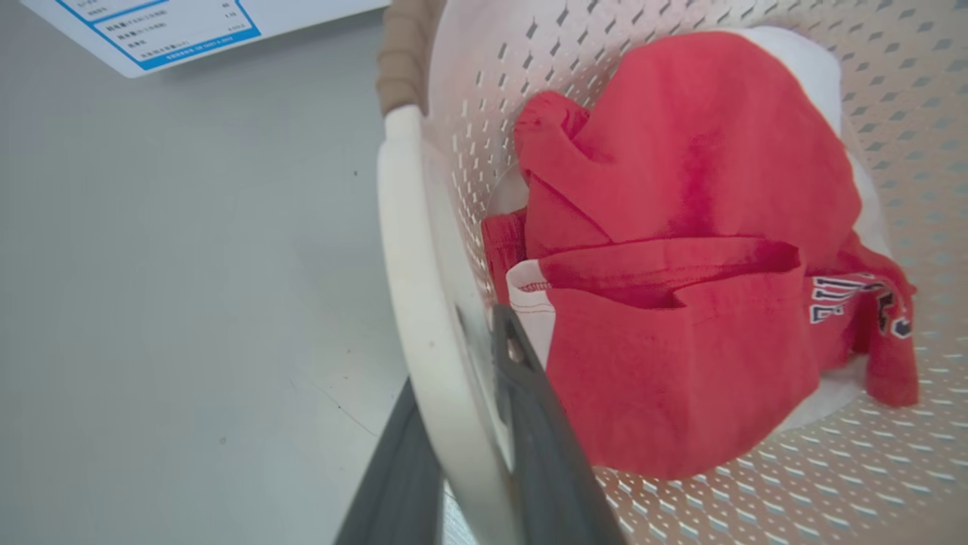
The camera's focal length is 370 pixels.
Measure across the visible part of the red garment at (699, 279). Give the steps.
Real size ≈ 16.9 cm
Endpoints: (608, 86), (770, 430)
Apparent size = √((770 − 608)² + (430 − 86)²) = 380 px
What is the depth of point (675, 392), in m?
0.140
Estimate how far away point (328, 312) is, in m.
0.237
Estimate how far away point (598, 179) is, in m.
0.149
